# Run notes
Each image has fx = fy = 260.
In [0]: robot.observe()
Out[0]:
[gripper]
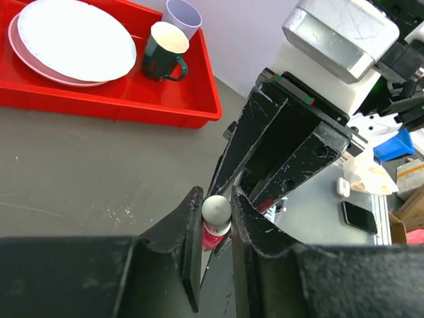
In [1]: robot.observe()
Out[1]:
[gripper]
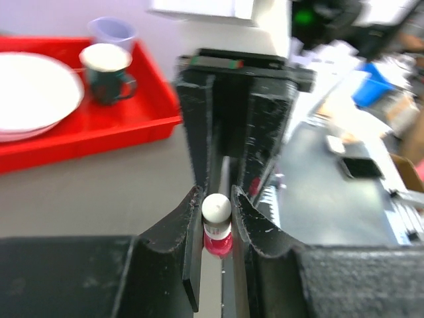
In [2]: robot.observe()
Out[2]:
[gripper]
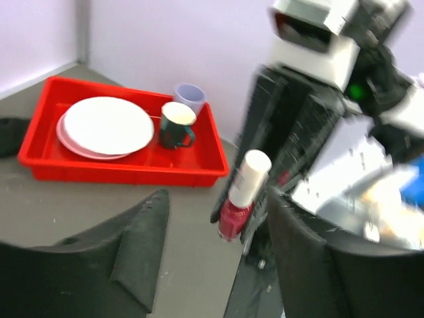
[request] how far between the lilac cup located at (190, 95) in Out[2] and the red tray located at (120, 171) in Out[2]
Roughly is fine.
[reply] 320mm
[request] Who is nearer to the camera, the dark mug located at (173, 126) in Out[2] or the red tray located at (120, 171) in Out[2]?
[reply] the red tray
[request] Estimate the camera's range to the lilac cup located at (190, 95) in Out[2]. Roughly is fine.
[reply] 750mm
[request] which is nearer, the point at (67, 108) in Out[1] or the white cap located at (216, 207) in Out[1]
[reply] the white cap located at (216, 207) in Out[1]
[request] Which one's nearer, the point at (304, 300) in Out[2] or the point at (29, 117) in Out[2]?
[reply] the point at (304, 300) in Out[2]
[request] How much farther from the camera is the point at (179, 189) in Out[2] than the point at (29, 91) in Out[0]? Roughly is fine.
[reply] 263mm
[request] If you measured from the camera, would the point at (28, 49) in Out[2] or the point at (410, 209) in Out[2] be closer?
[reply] the point at (28, 49) in Out[2]
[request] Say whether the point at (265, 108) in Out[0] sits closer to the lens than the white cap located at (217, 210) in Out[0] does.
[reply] no
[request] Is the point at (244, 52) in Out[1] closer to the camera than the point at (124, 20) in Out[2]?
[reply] yes
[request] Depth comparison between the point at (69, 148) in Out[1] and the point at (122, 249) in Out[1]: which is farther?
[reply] the point at (69, 148) in Out[1]
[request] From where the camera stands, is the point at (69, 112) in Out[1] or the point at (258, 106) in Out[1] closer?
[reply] the point at (258, 106) in Out[1]
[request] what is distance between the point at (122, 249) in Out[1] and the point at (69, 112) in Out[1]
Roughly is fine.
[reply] 538mm
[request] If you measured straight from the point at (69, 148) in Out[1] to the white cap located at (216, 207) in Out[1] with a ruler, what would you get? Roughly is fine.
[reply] 423mm
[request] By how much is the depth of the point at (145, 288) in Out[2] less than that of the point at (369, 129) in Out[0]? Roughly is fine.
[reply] 359mm
